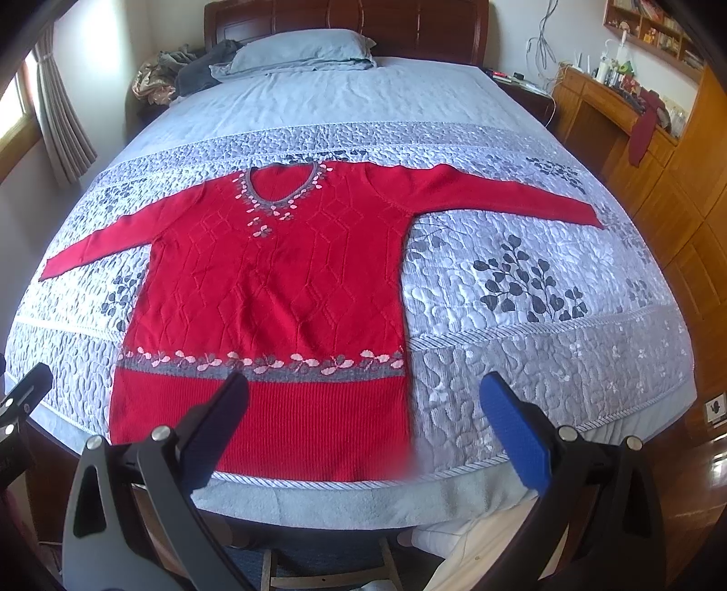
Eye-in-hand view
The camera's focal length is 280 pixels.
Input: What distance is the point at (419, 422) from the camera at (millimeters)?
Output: 273
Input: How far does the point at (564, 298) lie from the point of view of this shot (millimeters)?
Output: 353
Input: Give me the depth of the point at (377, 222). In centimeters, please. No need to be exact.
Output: 44
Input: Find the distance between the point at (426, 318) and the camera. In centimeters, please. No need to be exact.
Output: 34
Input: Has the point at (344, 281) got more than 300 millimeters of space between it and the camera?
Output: yes
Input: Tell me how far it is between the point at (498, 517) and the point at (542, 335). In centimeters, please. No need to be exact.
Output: 25
